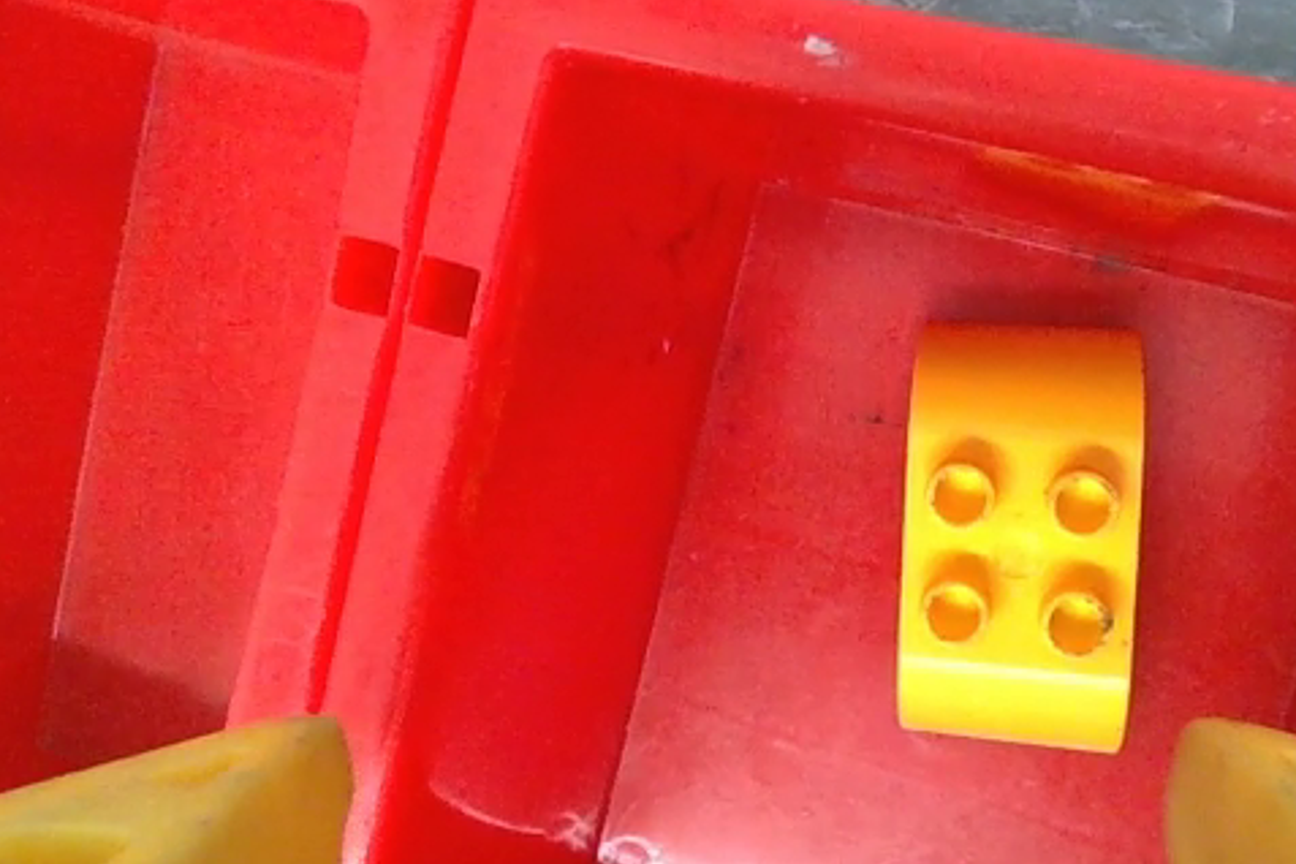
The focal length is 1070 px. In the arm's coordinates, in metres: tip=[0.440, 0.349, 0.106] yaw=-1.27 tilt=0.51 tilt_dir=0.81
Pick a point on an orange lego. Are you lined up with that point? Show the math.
Orange lego: at (1025, 427)
Going straight down, the gripper lands at: (896, 586)
Offset right in the image ≈ 0.021 m
Offset up in the image ≈ 0.026 m
Image right, in the arm's axes = (cos(yaw), sin(yaw)) = (cos(-1.27), sin(-1.27)) = (0.296, -0.955)
Image up, in the arm's axes = (-sin(yaw), cos(yaw)) = (0.955, 0.296)
Move = offset right × image right + offset up × image up = 0.021 × (0.296, -0.955) + 0.026 × (0.955, 0.296) = (0.031, -0.012) m
New position = tip + move = (0.440, 0.349) + (0.031, -0.012) = (0.471, 0.337) m
Length of the move = √(0.031² + (-0.012)²) = 0.033 m
Lined up (within 0.02 m)? 0.033 ≥ 0.02, so no
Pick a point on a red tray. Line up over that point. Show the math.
Red tray: at (566, 531)
Going straight down, the gripper lands at: (896, 586)
Offset right in the image ≈ -0.034 m
Offset up in the image ≈ 0.015 m
Image right, in the arm's axes = (cos(yaw), sin(yaw)) = (cos(-1.27), sin(-1.27)) = (0.296, -0.955)
Image up, in the arm's axes = (-sin(yaw), cos(yaw)) = (0.955, 0.296)
Move = offset right × image right + offset up × image up = -0.034 × (0.296, -0.955) + 0.015 × (0.955, 0.296) = (0.004, 0.037) m
New position = tip + move = (0.440, 0.349) + (0.004, 0.037) = (0.444, 0.386) m
Length of the move = √(0.004² + 0.037²) = 0.037 m
Already lined up (within 0.02 m)? 0.037 ≥ 0.02, so no
